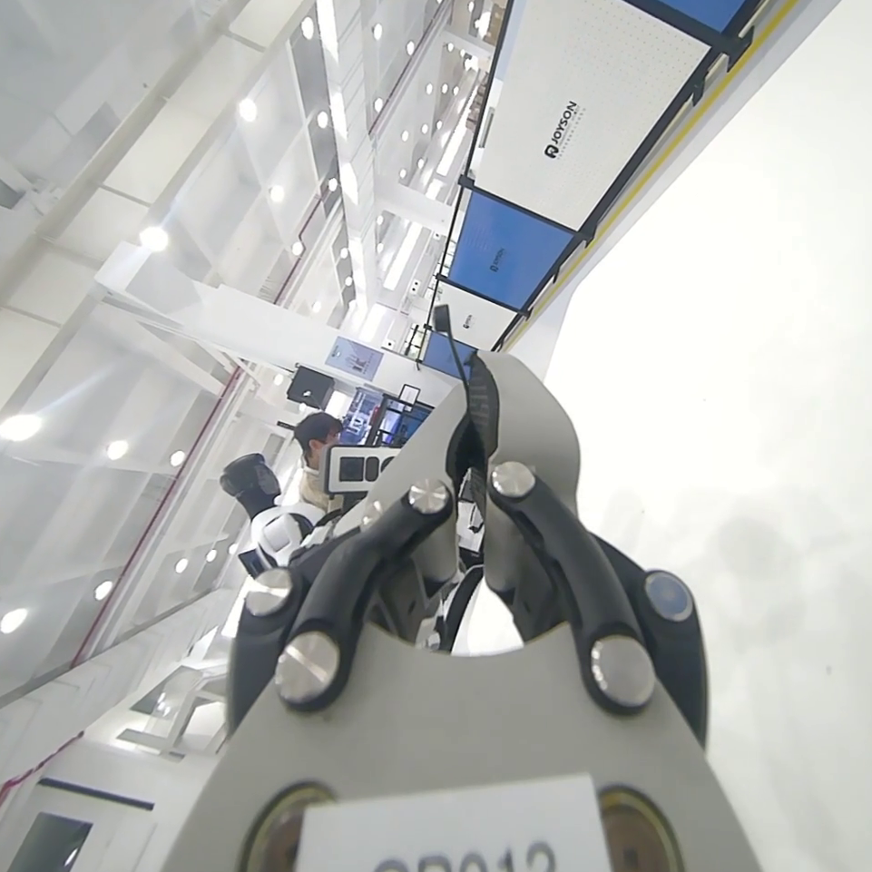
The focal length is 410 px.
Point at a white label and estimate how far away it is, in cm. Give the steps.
Pixel: (519, 834)
Opposite edges: (302, 832), (602, 832)
Apparent size = 602 - 302 = 300 px
Real size ~ 3.4 cm
Distance from the camera = focal length * real size / apparent size = 410 * 3.4 / 300 = 4.6 cm
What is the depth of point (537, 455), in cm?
10.1
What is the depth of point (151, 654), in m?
5.459
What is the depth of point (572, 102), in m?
2.286
